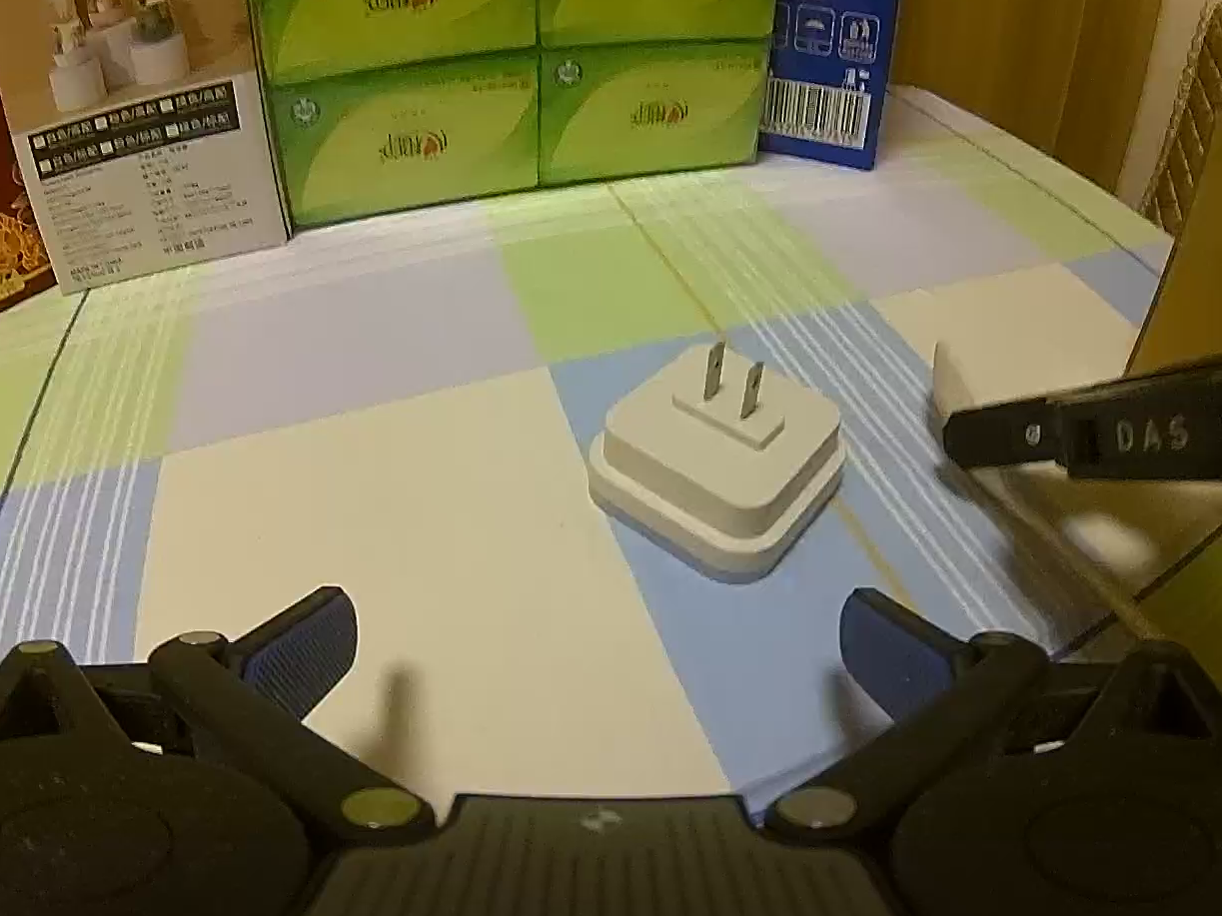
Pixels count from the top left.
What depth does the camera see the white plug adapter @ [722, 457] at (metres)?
0.201 m

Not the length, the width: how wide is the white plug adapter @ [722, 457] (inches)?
2.5 in

